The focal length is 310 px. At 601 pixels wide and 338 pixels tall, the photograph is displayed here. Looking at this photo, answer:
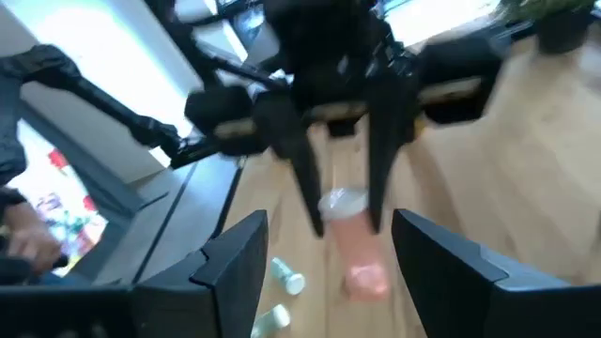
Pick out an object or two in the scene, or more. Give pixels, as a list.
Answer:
- pink bottle (351, 238)

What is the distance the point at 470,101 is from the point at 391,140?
5.7cm

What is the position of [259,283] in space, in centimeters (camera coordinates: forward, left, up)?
(9.1, 1.4, -3.4)

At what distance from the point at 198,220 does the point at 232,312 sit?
224.4 centimetres

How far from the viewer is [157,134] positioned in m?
0.809

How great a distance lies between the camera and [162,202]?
2565 mm

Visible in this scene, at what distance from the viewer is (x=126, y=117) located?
31.49 inches

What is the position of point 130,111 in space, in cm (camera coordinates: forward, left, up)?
(81.5, 47.5, 15.7)

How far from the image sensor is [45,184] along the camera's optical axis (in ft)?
5.330

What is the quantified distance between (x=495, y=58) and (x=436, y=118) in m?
0.050

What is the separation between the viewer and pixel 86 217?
1.860 metres

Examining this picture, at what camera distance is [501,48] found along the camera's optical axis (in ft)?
0.526

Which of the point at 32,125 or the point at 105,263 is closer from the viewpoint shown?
the point at 32,125

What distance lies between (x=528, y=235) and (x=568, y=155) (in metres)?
0.133

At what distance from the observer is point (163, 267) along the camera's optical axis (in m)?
1.931

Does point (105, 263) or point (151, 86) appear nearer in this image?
point (105, 263)

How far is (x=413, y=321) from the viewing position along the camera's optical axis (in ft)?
1.065

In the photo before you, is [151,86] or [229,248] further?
[151,86]
